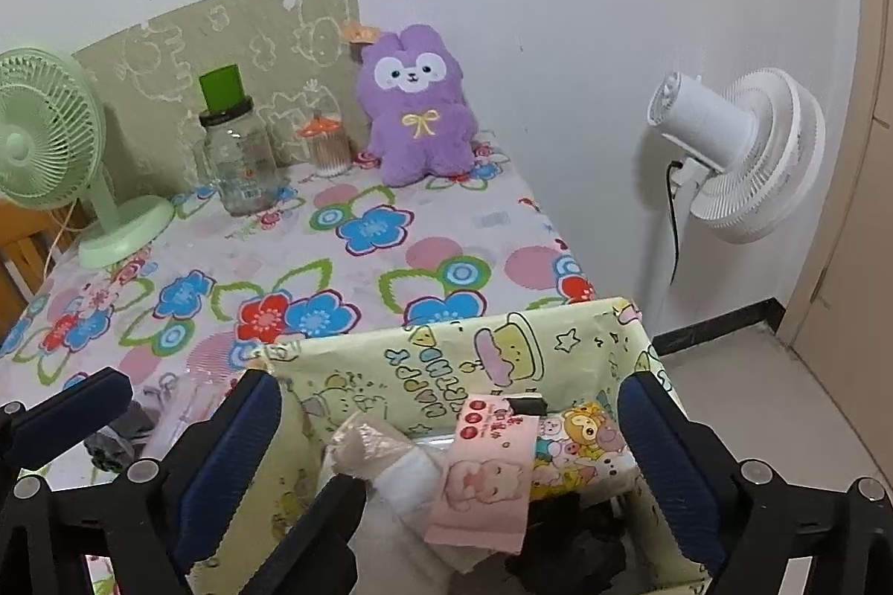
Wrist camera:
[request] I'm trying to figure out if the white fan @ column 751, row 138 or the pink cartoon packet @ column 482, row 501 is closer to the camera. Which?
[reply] pink cartoon packet
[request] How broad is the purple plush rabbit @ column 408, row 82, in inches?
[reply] 4.8
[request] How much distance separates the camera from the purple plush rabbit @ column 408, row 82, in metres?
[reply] 0.535
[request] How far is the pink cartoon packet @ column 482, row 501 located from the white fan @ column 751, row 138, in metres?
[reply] 0.622
